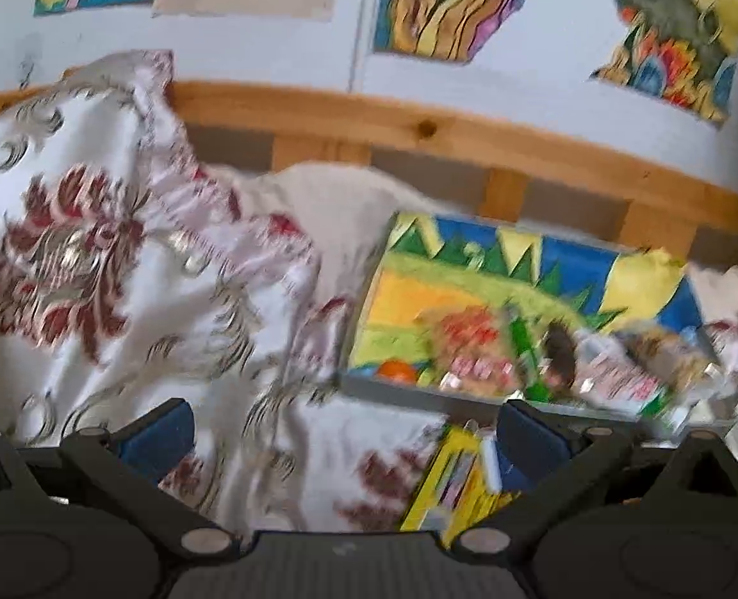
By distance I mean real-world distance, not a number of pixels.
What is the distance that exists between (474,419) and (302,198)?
0.287 m

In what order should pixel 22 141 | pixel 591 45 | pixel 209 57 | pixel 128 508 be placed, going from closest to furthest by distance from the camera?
pixel 128 508 → pixel 22 141 → pixel 591 45 → pixel 209 57

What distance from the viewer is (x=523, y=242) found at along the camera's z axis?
20.52 inches

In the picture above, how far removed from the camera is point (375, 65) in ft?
1.790

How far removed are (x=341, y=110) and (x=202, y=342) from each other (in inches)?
13.07

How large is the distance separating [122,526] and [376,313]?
393 mm

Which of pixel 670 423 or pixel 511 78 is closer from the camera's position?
pixel 670 423

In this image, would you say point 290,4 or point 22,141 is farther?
point 290,4

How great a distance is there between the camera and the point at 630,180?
0.509m

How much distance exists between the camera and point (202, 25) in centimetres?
53.0

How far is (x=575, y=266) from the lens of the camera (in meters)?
0.508

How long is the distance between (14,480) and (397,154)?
1.730ft

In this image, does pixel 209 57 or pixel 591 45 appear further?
pixel 209 57

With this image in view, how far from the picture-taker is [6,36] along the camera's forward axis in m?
0.534

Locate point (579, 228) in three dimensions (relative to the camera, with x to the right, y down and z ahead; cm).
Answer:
(27.1, -8.9, 56.6)

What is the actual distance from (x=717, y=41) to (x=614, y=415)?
22.04 inches

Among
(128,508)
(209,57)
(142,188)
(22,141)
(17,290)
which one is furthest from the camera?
(209,57)

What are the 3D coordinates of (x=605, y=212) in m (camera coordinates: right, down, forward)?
(0.302, -0.109, 0.546)

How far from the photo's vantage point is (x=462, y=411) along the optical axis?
35.0 centimetres

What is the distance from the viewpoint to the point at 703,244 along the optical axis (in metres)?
0.542

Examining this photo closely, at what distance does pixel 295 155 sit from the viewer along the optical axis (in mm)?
540

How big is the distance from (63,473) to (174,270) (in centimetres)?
33.1

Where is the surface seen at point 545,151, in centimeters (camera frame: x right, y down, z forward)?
(20.7, -17.1, 50.8)
